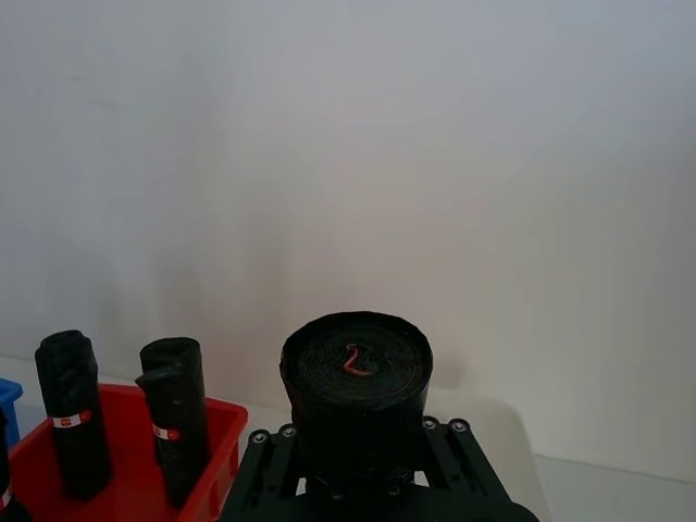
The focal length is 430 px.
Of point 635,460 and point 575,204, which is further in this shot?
point 635,460

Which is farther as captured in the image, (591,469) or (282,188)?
(591,469)

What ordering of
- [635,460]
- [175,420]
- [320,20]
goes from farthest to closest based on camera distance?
[635,460], [320,20], [175,420]

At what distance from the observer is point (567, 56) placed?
1.198 feet

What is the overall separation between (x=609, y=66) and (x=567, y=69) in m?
0.033

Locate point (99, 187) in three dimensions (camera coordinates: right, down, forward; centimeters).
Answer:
(-28.3, -8.5, 48.8)

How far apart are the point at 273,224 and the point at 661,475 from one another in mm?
508

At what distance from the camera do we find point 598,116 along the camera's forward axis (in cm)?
37.6

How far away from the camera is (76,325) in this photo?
21.87 inches

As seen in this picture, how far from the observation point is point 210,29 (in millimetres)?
414

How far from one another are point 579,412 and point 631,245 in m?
0.193

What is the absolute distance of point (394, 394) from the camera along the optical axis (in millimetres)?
112

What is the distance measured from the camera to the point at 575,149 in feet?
1.270

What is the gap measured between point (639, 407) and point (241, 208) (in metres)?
0.476

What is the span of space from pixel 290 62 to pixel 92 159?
9.98 inches

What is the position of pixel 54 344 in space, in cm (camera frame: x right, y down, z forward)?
(-24.1, 6.8, 35.0)

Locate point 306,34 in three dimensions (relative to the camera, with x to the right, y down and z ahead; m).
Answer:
(-0.038, -0.214, 0.400)

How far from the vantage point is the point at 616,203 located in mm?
395

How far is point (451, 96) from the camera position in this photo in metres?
0.393

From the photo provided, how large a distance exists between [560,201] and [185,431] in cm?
39.7

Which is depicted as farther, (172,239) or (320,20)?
(172,239)

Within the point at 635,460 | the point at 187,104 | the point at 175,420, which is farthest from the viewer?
the point at 635,460

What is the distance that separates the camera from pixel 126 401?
0.437m
